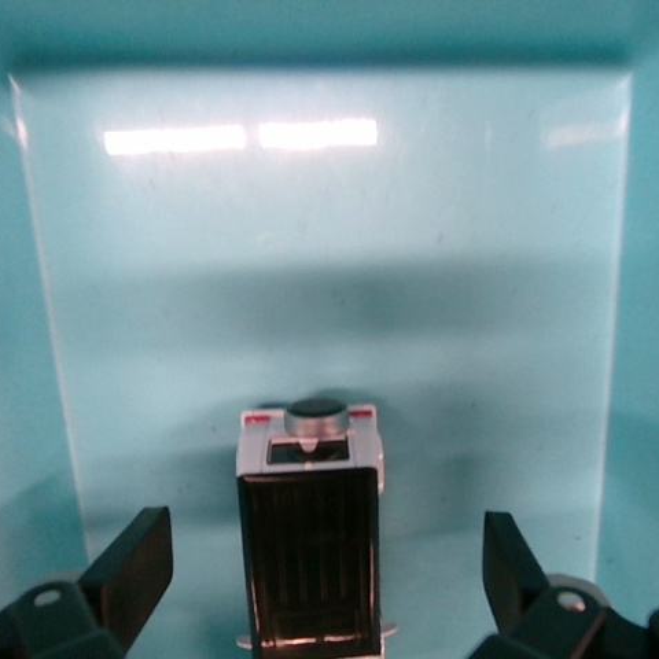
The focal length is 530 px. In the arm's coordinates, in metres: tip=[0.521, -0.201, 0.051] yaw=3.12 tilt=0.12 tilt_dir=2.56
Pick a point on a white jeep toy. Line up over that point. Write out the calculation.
White jeep toy: pixel (312, 548)
Where the gripper would land: (332, 525)
Offset right in the picture ≈ -0.007 m
Offset up in the picture ≈ -0.006 m
Picture right, in the arm's axes = (cos(yaw), sin(yaw)) = (cos(3.12), sin(3.12)) = (-1.000, 0.022)
Picture up, in the arm's axes = (-sin(yaw), cos(yaw)) = (-0.022, -1.000)
Move = offset right × picture right + offset up × picture up = -0.007 × (-1.000, 0.022) + (-0.006) × (-0.022, -1.000) = (0.007, 0.006) m
Goal = tip + move = (0.521, -0.201) + (0.007, 0.006) = (0.528, -0.195) m
Distance to move = √(0.007² + 0.006²) = 0.009 m
Lined up before moving (within 0.02 m)? 0.009 < 0.02, so yes
